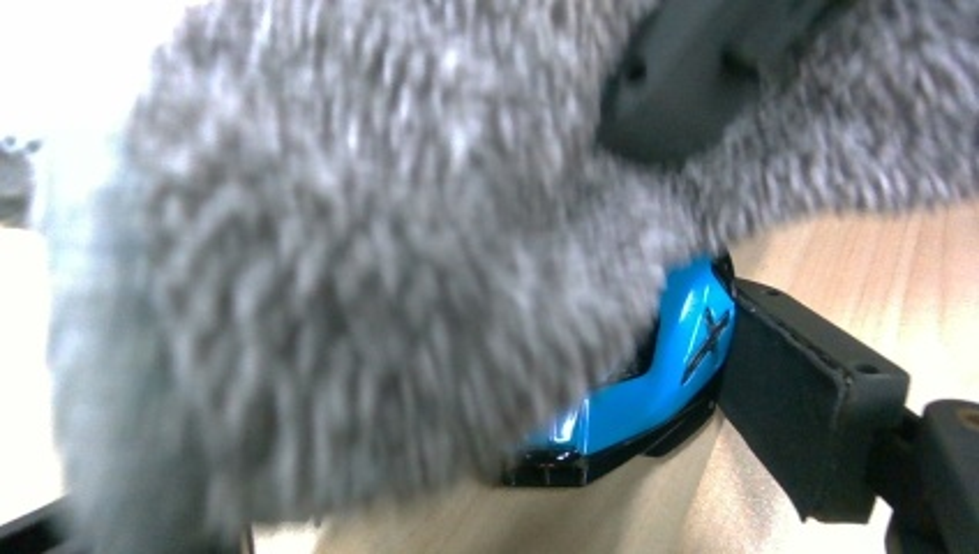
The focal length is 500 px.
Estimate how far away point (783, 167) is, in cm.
7.3
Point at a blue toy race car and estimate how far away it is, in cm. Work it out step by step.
Position in the image: (640, 414)
Endpoints: (567, 486), (733, 294)
Apparent span = sqrt((733 - 567)^2 + (486 - 294)^2) = 254 px
Physical span ≈ 4.1 cm
Depth = focal length * physical span / apparent span = 500 * 4.1 / 254 = 8.1 cm
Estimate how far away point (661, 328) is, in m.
0.086
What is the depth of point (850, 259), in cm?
12.1
